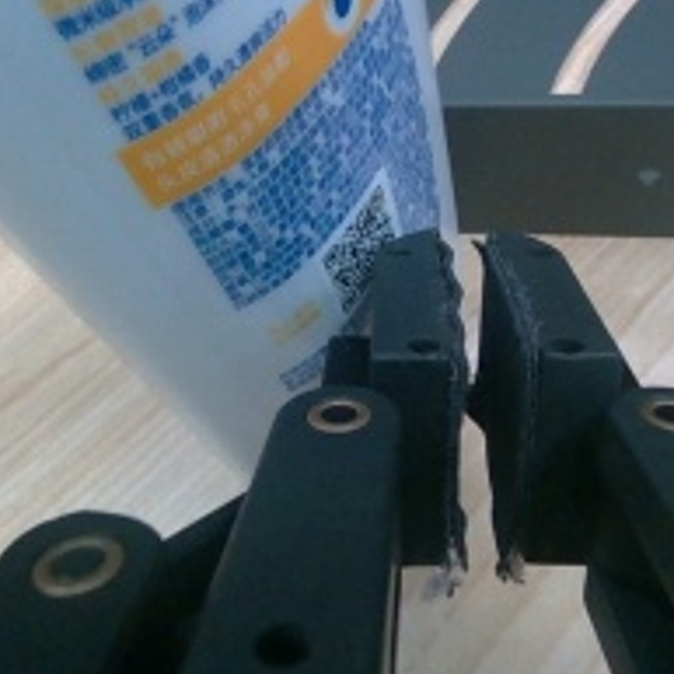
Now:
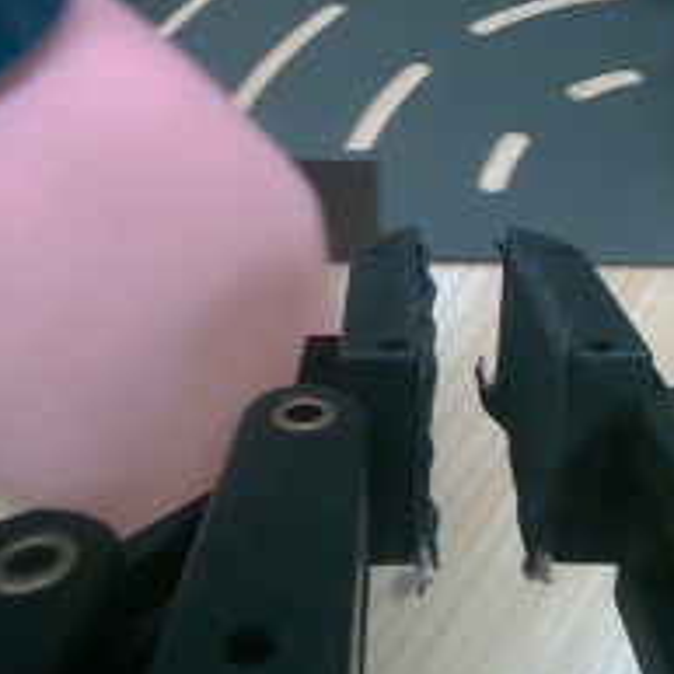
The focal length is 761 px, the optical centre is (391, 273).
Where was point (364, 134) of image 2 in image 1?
out of view
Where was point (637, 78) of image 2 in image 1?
out of view
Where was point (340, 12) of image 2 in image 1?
out of view
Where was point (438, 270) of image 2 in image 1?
out of view
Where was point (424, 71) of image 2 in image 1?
out of view
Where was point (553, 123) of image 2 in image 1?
out of view
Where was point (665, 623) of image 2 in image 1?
on the gripper
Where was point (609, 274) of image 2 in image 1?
out of view
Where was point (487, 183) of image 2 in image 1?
out of view
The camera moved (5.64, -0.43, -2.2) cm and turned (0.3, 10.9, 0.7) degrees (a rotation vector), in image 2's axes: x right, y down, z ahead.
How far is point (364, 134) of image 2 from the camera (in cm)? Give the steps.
Match in image 1: out of view, so can't triangulate
Estimated depth ≈ 22.2 cm
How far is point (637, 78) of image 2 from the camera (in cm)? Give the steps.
Match in image 1: out of view, so can't triangulate
Estimated depth ≈ 23.3 cm
